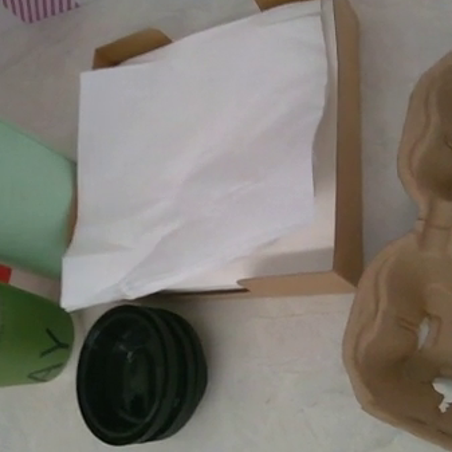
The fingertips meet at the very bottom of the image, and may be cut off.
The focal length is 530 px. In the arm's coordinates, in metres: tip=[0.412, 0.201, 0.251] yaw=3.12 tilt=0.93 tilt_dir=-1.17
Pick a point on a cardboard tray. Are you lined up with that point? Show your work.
Cardboard tray: pixel (340, 120)
Where the gripper would land if it went straight down: (419, 437)
Offset right in the picture ≈ -0.021 m
Offset up in the picture ≈ 0.179 m
Picture right, in the arm's axes = (cos(yaw), sin(yaw)) = (cos(3.12), sin(3.12)) = (-1.000, 0.022)
Picture up, in the arm's axes = (-sin(yaw), cos(yaw)) = (-0.022, -1.000)
Move = offset right × picture right + offset up × picture up = -0.021 × (-1.000, 0.022) + 0.179 × (-0.022, -1.000) = (0.017, -0.179) m
New position = tip + move = (0.412, 0.201) + (0.017, -0.179) = (0.429, 0.022) m
Distance to move = √(0.017² + (-0.179)²) = 0.180 m
Lined up (within 0.02 m)? 0.180 ≥ 0.02, so no
